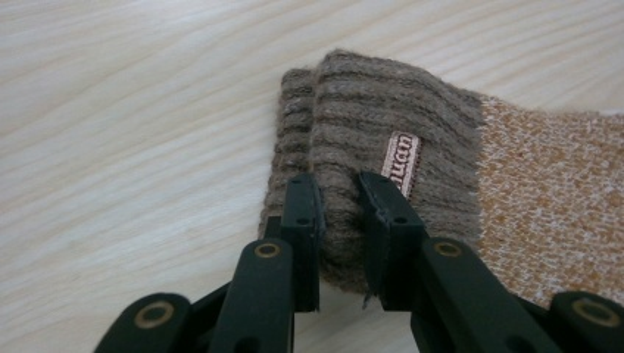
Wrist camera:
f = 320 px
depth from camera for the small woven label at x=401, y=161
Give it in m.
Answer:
Approximately 0.110m
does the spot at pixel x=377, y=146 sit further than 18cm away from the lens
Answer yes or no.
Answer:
No
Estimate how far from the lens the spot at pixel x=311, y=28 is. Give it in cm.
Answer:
Approximately 15.7cm
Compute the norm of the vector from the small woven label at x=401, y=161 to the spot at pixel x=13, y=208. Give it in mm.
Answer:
Approximately 147mm
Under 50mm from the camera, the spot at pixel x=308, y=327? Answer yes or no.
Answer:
No
